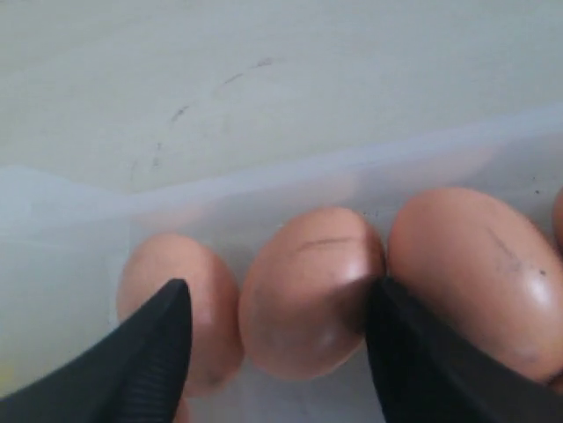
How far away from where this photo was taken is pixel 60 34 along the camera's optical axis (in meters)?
0.292

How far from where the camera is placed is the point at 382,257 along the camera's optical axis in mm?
129

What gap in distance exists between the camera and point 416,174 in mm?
176

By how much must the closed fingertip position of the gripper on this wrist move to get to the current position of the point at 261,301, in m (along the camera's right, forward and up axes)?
(-0.005, 0.006, 0.001)

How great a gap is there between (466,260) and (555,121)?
8.3 cm

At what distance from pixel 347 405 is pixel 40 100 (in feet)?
0.855

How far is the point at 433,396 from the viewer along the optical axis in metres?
0.073

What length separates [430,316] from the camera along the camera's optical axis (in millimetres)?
95

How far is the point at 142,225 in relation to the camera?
0.228 m

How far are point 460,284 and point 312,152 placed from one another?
101 mm

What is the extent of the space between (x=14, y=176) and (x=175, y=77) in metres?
0.129

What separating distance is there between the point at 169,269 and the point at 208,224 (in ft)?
0.218

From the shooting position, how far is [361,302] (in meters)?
0.119

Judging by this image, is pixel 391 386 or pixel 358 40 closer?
pixel 391 386

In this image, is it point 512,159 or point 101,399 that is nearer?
point 101,399

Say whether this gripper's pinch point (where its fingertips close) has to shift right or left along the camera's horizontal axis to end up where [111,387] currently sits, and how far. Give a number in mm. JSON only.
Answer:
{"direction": "left", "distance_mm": 26}

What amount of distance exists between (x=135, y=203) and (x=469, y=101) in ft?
0.556

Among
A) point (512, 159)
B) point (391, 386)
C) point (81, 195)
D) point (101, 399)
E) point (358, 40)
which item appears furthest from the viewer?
point (81, 195)

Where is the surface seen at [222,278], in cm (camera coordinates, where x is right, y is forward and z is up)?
(-2.0, 15.2, -2.9)

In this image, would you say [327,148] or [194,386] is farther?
[327,148]

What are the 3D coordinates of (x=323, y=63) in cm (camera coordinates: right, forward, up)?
(2.0, 20.6, 6.2)

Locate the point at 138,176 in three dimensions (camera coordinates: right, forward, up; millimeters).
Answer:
(-77, 236, 10)

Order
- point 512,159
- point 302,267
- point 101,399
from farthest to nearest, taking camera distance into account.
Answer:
point 512,159, point 302,267, point 101,399

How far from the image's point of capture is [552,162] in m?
0.157

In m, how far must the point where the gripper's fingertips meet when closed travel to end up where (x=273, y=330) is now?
0.007

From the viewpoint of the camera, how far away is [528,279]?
0.351 ft

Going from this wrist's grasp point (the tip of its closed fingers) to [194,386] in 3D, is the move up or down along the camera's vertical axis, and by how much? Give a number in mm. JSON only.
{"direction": "down", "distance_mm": 31}
